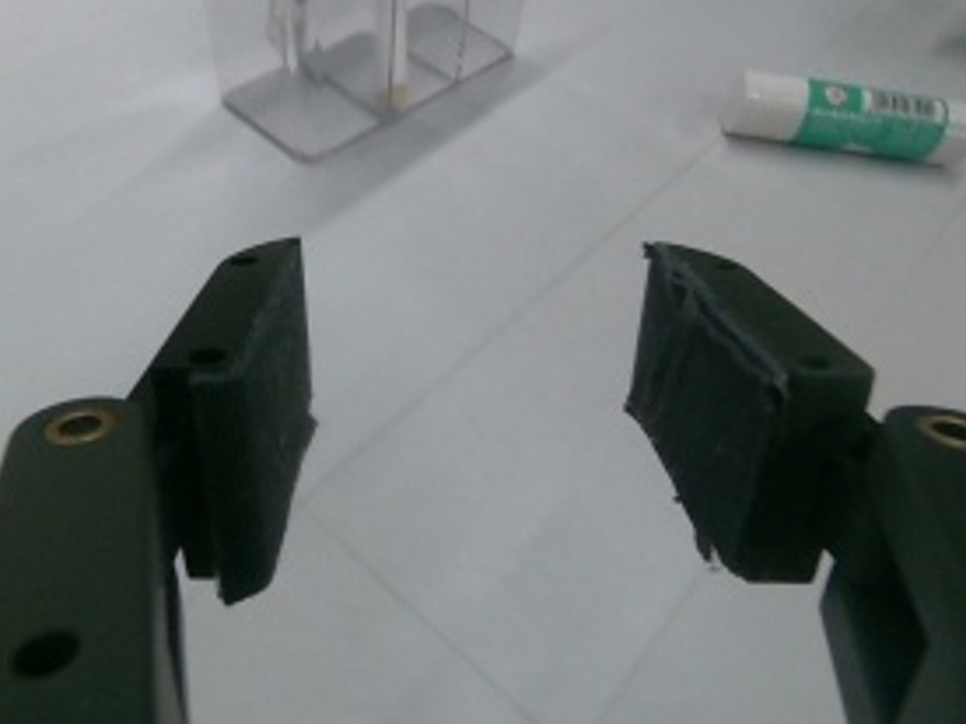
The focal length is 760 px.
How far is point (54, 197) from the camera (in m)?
0.27
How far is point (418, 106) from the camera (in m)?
0.31
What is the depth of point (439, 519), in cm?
20.5
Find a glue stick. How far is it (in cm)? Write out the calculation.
Position in the image: (792, 110)
Endpoints: (848, 148), (856, 86)
Apparent size = sqrt((856 - 848)**2 + (148 - 86)**2) = 63 px
True size ~ 2.4 cm
Distance from the camera = focal length * true size / apparent size = 760 * 2.4 / 63 = 29.0 cm
